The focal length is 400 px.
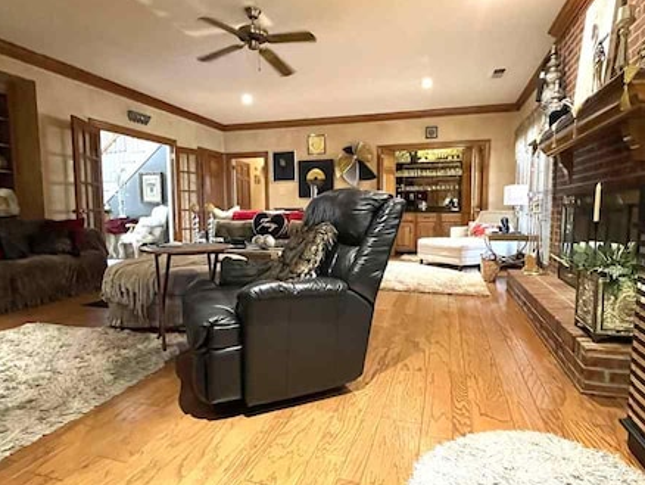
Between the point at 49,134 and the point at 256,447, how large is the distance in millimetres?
4782

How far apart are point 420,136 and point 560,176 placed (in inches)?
139

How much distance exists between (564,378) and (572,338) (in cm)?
21

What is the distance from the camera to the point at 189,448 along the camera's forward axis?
1570 mm

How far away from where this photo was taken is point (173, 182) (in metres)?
6.96

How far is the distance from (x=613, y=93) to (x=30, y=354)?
143 inches

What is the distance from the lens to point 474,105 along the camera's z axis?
6.62 metres

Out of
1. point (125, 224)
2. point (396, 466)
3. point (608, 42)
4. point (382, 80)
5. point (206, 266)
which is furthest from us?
point (125, 224)

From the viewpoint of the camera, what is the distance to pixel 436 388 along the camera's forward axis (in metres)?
2.01

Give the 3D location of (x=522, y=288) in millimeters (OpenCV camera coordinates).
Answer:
(1766, 403, 3456)

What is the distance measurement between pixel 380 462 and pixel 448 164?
712cm

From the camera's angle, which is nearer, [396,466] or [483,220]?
[396,466]

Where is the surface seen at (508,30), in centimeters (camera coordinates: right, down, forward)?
(177, -200, 371)

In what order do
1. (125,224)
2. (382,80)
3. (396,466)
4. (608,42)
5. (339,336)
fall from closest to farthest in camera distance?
1. (396,466)
2. (339,336)
3. (608,42)
4. (382,80)
5. (125,224)

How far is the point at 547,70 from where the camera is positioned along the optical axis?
12.5ft

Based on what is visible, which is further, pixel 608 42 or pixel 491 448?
pixel 608 42

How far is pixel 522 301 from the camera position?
347 centimetres

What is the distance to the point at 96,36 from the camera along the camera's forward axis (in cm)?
395

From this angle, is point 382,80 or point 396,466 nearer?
point 396,466

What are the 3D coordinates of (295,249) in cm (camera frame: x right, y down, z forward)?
(-15, 4, 224)

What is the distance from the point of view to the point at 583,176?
3.12m

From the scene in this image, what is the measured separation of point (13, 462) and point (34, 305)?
2.79 meters

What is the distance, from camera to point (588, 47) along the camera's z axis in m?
2.81
